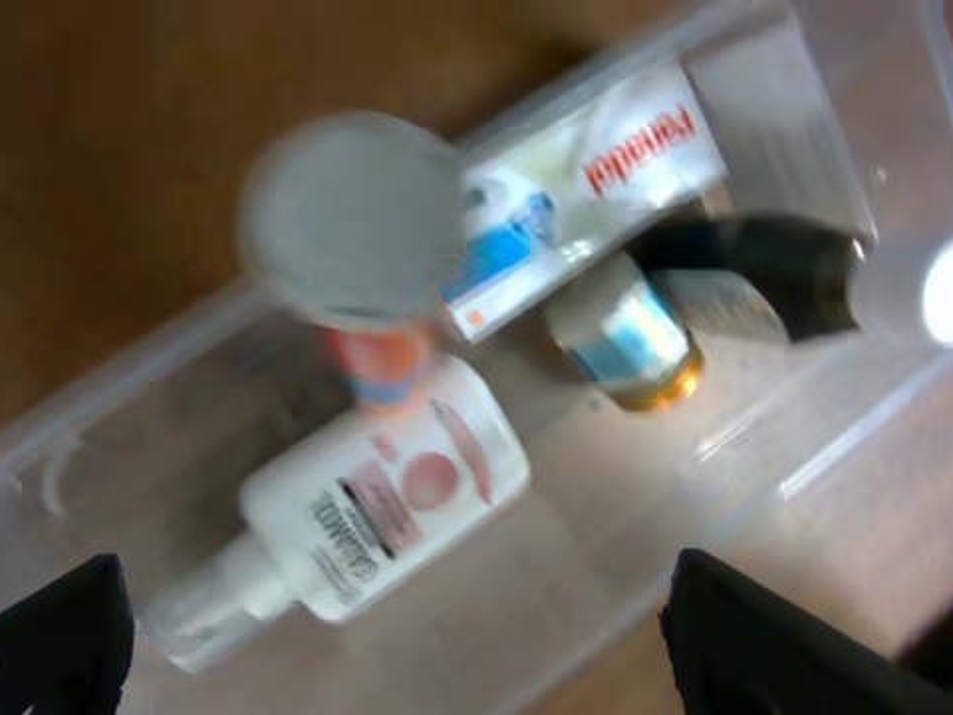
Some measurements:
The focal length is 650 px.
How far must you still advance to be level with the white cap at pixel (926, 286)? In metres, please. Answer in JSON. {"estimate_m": 0.089}
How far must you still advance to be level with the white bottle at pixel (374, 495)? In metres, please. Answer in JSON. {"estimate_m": 0.109}
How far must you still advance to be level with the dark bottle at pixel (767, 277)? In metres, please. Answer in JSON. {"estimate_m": 0.132}
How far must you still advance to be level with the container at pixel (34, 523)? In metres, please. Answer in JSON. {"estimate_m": 0.108}
